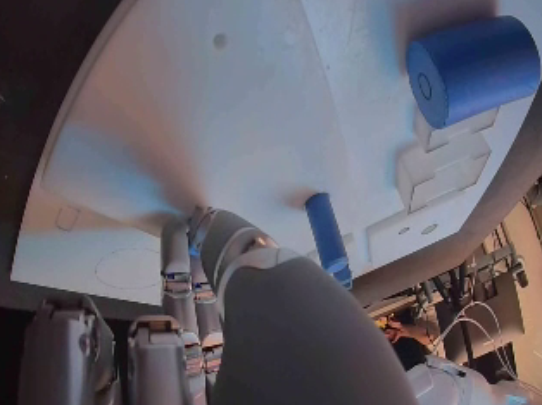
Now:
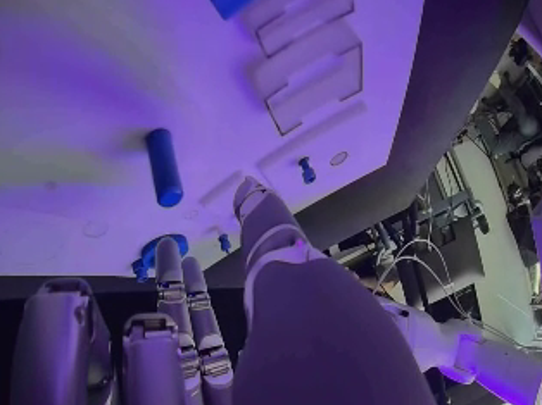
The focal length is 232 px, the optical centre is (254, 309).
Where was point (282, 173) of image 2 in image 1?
[384, 239]
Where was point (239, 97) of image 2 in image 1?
[383, 174]
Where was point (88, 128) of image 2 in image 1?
[251, 169]
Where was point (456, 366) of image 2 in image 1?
out of view
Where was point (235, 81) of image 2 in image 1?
[387, 161]
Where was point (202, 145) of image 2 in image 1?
[336, 208]
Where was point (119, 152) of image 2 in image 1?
[267, 200]
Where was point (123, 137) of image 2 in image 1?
[278, 186]
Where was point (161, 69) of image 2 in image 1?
[340, 136]
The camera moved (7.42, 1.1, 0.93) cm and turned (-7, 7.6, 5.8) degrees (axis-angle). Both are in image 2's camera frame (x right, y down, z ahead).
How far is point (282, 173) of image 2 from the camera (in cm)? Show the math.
In image 1: (384, 239)
Lens distortion: too large to triangulate
Depth ≈ 22.7 cm
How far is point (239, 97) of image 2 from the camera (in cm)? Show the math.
In image 1: (383, 174)
Lens distortion: too large to triangulate
Depth ≈ 13.0 cm
